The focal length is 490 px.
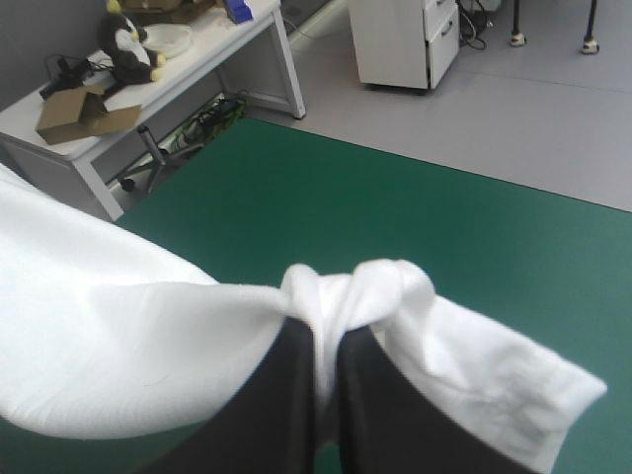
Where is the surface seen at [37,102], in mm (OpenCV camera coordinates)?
(-1086, -438, 1923)

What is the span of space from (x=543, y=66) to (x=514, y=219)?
7.037 feet

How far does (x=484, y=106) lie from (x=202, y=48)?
135.2cm

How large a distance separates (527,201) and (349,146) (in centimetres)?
35.3

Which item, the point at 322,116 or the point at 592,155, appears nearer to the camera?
the point at 592,155

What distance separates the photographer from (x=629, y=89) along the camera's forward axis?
2263 millimetres

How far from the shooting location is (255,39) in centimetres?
240.9

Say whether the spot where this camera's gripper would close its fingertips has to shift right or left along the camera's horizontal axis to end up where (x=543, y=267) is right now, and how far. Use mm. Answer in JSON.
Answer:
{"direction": "right", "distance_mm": 312}

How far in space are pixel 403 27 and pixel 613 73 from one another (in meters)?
1.046

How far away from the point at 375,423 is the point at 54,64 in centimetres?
246.6

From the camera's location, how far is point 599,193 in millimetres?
1838

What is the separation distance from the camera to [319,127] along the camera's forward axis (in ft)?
8.267

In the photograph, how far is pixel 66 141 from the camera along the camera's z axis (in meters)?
1.640

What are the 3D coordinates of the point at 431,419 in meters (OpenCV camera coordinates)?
(0.017, 0.030, 0.072)

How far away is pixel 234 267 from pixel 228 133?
40.7 centimetres

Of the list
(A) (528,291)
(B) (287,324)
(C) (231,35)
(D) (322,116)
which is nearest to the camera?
(B) (287,324)

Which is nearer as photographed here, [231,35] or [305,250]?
[305,250]

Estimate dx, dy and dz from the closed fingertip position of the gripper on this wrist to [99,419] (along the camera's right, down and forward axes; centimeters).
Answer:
(-7.0, 3.3, 3.4)

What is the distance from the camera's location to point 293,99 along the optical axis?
99.54 inches

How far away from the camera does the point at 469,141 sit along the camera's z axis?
221.3 cm

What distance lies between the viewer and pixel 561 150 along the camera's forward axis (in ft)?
6.745

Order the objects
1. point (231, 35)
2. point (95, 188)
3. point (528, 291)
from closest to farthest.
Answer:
point (528, 291), point (95, 188), point (231, 35)

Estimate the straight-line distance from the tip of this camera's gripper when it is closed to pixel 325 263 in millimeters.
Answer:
637

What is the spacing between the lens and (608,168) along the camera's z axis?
1.925 m

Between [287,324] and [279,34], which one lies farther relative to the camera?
[279,34]

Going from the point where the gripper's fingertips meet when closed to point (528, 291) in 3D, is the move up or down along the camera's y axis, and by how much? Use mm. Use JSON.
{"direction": "down", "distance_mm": 71}

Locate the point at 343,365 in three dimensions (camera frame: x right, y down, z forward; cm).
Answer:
(0.5, 2.8, 9.1)
